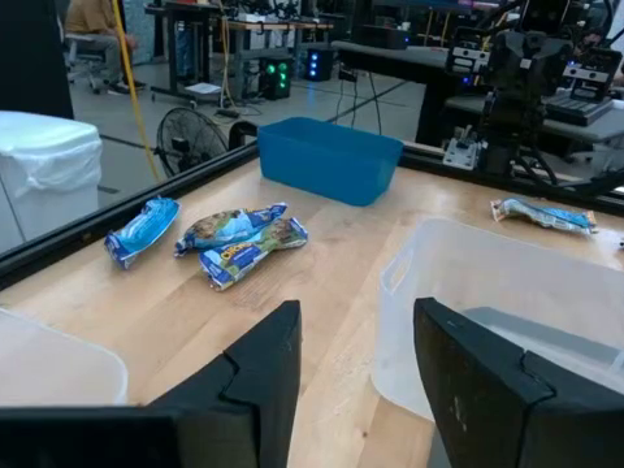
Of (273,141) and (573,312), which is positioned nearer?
(573,312)

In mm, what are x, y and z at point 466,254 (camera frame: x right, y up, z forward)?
(128, -17, 349)

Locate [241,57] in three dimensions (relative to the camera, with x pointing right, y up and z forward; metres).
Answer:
(-0.710, 1.767, 4.233)

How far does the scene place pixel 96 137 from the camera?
148.4cm

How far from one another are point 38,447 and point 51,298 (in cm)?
35.2

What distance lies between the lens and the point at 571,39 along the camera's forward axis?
487 mm

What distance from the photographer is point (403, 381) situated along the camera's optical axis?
0.972ft

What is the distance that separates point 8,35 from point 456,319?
2388 millimetres

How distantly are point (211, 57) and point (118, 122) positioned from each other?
1.30m

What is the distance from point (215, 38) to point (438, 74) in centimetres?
382.9

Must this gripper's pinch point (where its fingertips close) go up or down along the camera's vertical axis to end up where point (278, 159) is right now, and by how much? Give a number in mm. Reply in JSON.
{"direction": "up", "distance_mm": 124}

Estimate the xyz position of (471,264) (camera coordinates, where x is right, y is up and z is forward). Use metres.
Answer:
(0.134, -0.026, 0.352)

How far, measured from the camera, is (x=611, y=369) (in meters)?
0.33

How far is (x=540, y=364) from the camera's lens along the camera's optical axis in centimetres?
6.8

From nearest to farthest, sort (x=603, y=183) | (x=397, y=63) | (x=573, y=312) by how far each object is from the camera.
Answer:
1. (x=573, y=312)
2. (x=603, y=183)
3. (x=397, y=63)

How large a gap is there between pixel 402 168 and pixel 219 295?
46.6cm

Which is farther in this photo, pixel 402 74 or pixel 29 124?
pixel 29 124

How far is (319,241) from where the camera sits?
1.528ft

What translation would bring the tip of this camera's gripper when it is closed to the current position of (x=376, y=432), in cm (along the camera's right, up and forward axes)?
(2.9, -10.3, 14.9)

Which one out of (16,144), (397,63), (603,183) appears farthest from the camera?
(16,144)

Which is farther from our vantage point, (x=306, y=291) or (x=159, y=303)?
(x=306, y=291)

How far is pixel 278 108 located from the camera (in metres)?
4.17

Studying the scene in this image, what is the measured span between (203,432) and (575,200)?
0.75m

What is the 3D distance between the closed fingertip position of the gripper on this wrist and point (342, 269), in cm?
31.3

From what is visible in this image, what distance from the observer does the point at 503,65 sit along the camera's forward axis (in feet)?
1.62

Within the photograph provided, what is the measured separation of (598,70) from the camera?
0.49 meters

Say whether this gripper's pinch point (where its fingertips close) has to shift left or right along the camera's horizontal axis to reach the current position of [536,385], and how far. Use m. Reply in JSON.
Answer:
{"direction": "right", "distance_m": 0.022}
